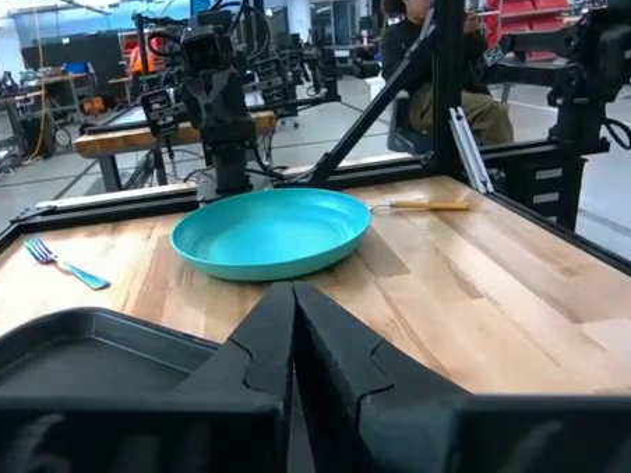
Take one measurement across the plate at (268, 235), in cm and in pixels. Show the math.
Physical size: about 24.0 cm
Edge pixels: (175, 247), (369, 223)
Size in pixels = sqrt((369 - 175)^2 + (247 - 223)^2) = 195 px
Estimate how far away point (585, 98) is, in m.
0.763
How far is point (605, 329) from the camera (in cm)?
36.2
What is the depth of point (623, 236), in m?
2.393
